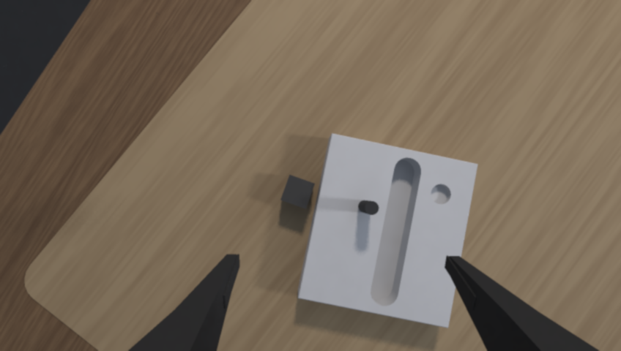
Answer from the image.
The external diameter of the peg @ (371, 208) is 1 centimeter.
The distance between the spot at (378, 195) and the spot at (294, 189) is 6 centimeters.
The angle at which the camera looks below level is 87 degrees.
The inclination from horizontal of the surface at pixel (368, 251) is 0 degrees.
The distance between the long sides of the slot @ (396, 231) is 2 centimeters.
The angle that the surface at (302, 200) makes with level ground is 0 degrees.
